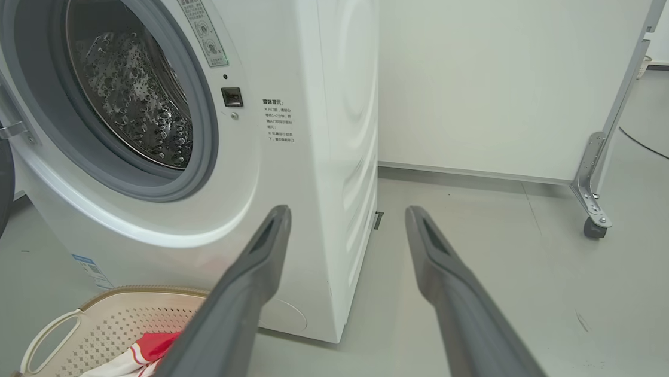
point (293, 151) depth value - 0.326 metres
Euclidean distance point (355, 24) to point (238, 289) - 0.469 metres
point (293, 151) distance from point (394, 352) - 0.430 metres
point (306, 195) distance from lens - 0.352 metres
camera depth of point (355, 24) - 0.454 metres
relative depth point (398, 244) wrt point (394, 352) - 0.251 metres
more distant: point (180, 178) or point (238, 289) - Point (180, 178)
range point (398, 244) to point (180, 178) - 0.554 metres
